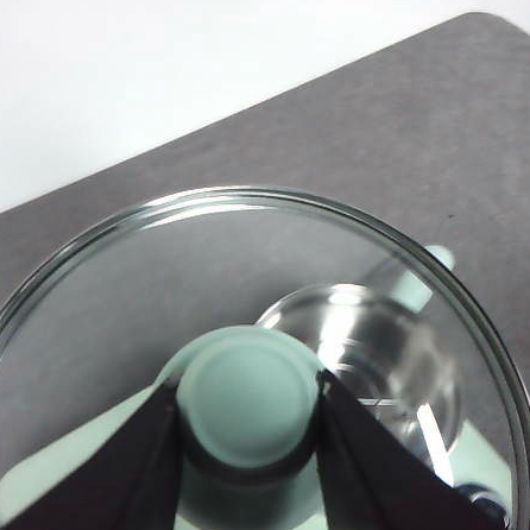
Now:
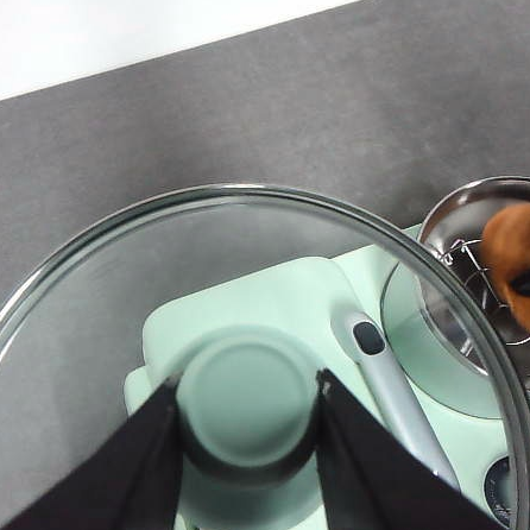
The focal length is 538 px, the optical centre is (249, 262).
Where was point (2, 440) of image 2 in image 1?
out of view
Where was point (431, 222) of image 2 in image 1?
hidden
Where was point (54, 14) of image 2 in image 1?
out of view
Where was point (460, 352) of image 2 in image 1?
hidden
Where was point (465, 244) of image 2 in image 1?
hidden
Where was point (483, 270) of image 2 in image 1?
hidden
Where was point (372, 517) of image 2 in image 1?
on the gripper
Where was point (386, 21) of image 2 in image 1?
[224, 145]
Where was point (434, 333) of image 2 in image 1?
hidden
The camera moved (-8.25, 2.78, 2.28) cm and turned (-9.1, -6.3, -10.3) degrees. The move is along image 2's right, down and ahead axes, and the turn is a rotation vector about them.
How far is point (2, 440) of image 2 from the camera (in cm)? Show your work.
Same point in image 1: out of view, so can't triangulate
Depth by eye: about 44.4 cm
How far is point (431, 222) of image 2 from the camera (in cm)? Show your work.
Same point in image 1: hidden, so can't triangulate
Depth by eye: about 36.6 cm
